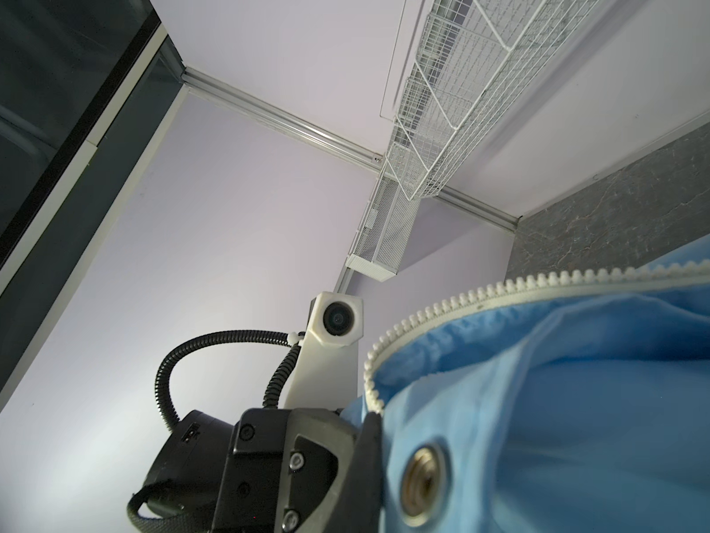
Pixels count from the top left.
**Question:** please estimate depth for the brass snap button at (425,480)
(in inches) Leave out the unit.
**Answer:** 2.5

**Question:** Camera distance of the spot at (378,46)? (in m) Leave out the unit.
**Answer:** 0.484

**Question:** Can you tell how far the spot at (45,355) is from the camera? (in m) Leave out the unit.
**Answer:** 0.697

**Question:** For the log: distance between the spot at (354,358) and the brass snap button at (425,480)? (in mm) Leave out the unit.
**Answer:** 111

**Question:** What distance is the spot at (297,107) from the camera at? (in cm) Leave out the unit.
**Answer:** 73.9

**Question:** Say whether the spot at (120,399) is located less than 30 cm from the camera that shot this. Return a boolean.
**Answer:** false

